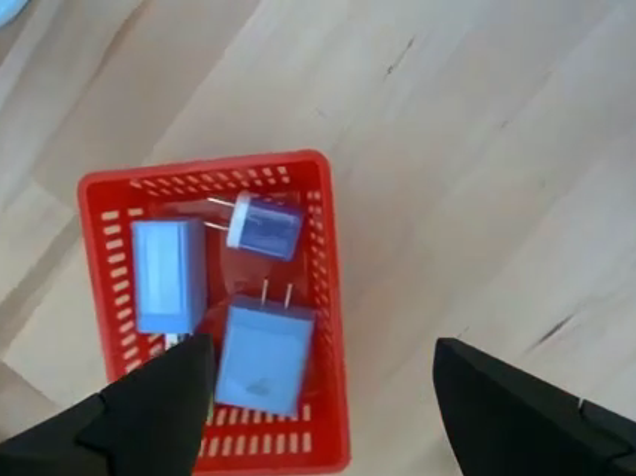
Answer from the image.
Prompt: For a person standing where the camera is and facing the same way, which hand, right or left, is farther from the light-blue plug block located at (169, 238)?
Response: right

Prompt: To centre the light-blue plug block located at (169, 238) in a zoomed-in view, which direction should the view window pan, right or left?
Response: left

